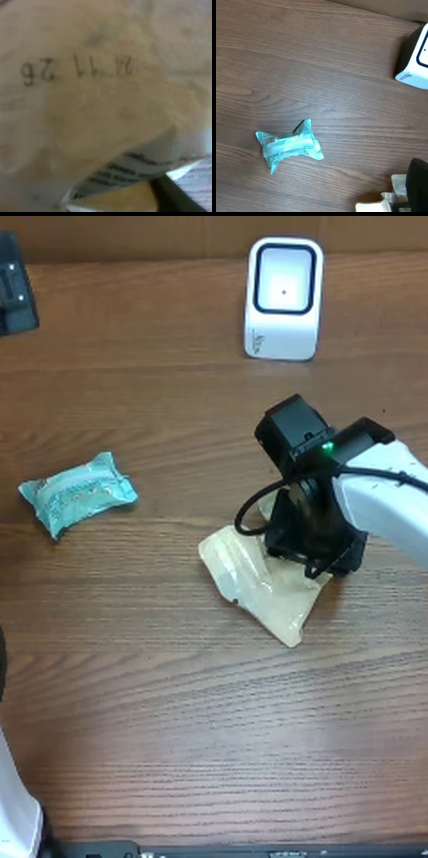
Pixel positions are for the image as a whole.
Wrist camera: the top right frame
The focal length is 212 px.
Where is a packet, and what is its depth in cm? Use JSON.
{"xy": [288, 145], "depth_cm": 40.3}
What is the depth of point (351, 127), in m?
0.465
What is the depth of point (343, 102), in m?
0.471
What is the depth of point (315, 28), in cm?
49.3
